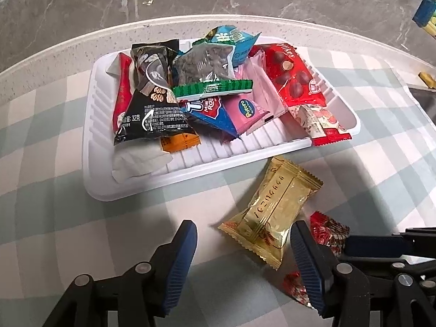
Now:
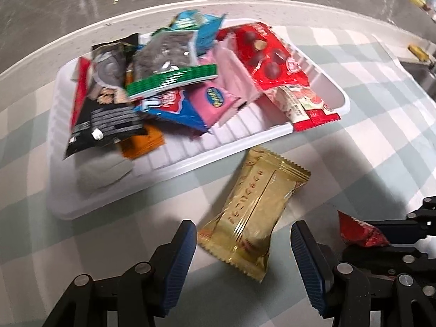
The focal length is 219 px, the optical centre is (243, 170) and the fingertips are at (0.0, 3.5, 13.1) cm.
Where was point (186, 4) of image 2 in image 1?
[220, 17]
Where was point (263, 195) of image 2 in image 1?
[283, 197]
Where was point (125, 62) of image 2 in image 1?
[167, 65]
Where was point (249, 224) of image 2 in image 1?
[271, 219]
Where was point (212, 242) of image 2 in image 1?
[237, 232]
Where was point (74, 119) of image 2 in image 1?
[118, 110]
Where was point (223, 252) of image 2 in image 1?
[246, 241]
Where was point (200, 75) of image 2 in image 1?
[238, 87]
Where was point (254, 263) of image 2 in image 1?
[272, 253]
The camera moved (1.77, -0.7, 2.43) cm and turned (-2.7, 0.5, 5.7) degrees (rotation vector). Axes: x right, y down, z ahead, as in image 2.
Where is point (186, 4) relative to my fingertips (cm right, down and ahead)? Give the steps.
Match in image 1: (220, 17)
Lens distortion: too large to triangulate
Depth by eye ≈ 21.0 cm
Right of the camera ≈ -7.2 cm
Down from the camera ≈ -21.0 cm
Offset = (right, down, depth) − fingertips = (-7.2, -21.0, 21.0) − (0.0, 3.5, 13.1) = (-7.2, -24.5, 7.9) cm
Would the fingertips close on that exact spot? no
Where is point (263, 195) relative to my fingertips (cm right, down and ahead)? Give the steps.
Match in image 1: (283, 197)
Lens distortion: small
Corrected for the turn = (283, 197) rotated by (2.7, -0.5, -5.7) degrees = (283, 183)
Parallax in x = 283 − 263 = 20 px
Pixels from centre = 283 − 243 = 40 px
Depth = (focal length × move right − pixels from centre × move ahead) ÷ parallax = (219 × 1.77 − 40 × 2.43) ÷ 20 = (387.63 − 97.2) ÷ 20 = 290.43 ÷ 20 = 14.5 cm
Right of the camera = (x − centre x) × depth ÷ focal length = (263 − 243) × 14.5 ÷ 219 = 1.3 cm
Down from the camera = (y − centre y) × depth ÷ focal length = (195 − 170) × 14.5 ÷ 219 = 1.7 cm
Offset = (right, down, depth) − fingertips = (1.3, 1.7, 14.5) − (0.0, 3.5, 13.1) = (1.3, -1.8, 1.4) cm
Would the fingertips close on that exact spot? no
